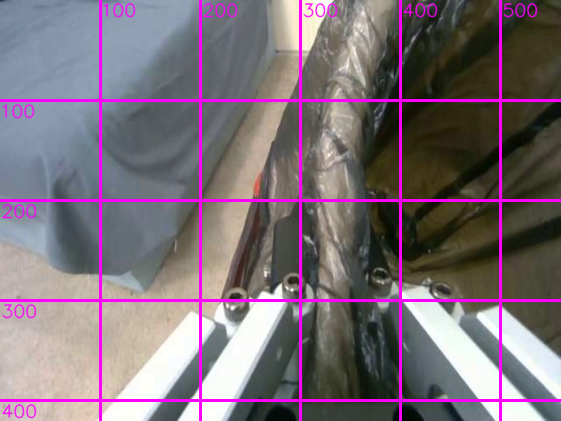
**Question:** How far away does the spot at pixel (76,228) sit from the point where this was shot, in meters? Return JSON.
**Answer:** {"value_m": 0.38}

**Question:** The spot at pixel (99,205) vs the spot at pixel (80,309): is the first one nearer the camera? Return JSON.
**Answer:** {"value": true}

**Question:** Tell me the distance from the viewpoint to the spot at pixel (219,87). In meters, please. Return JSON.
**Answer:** {"value_m": 0.62}

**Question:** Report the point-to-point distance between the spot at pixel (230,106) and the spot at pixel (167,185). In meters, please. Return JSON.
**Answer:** {"value_m": 0.26}

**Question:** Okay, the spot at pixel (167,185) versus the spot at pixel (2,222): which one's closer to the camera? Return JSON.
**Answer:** {"value": "spot at pixel (167,185)"}

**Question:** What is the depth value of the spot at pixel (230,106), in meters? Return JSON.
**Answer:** {"value_m": 0.68}

